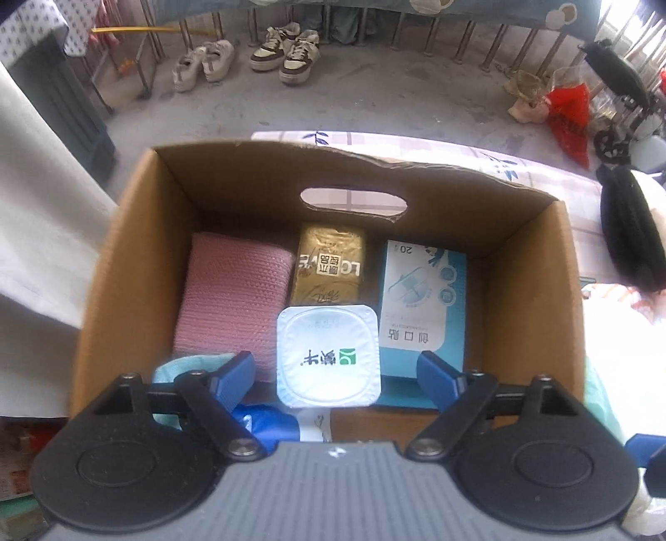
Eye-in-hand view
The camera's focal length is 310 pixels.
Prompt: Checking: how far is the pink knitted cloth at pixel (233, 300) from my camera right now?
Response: Approx. 214 mm.

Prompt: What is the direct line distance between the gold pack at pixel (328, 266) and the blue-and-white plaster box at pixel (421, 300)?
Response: Approx. 74 mm.

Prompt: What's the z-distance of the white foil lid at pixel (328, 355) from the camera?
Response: Approx. 181 mm.

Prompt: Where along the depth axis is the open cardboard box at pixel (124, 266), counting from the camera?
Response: Approx. 156 mm.

